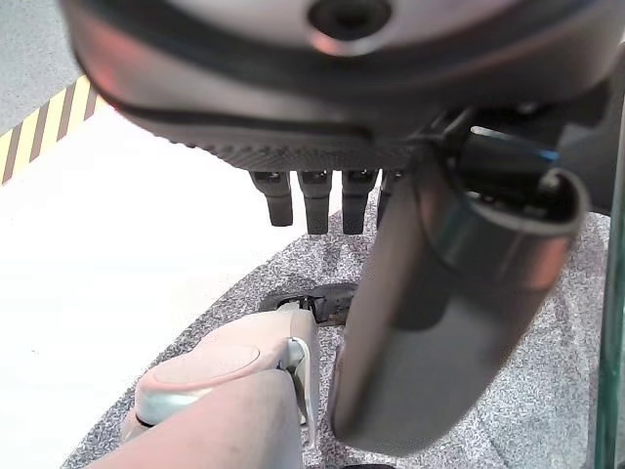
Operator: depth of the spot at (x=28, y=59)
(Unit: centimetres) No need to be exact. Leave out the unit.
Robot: 51
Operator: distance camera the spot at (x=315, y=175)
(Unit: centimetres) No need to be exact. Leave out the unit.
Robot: 15
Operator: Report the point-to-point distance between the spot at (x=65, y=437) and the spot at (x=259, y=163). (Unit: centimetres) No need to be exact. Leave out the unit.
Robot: 63
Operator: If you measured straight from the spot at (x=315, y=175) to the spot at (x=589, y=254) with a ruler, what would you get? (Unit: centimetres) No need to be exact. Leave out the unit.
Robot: 60
